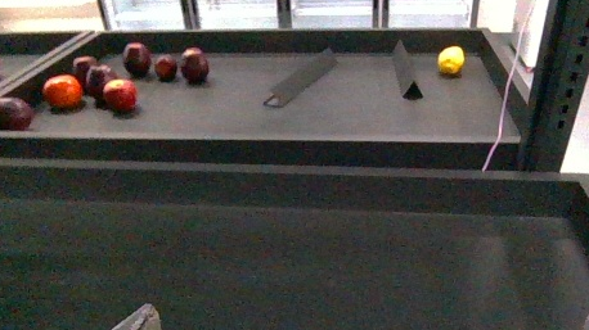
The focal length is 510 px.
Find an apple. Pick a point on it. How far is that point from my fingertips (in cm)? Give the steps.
Where the fingertips would meet: at (368, 327), depth ≈ 10.0 cm
Apple: at (135, 55), depth ≈ 140.0 cm
Forward = object depth − fingertip depth = 140.0 − 10.0 = 130.0 cm
Right of the fingertips ≈ -53.6 cm
Down from the fingertips ≈ -45.5 cm
Straight-line distance = √(forward² + right² + down²) = √(130.0² + (-53.6)² + (-45.5)²) = 147.8 cm
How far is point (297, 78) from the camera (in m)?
1.321
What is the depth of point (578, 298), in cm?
68.4
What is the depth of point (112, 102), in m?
1.200
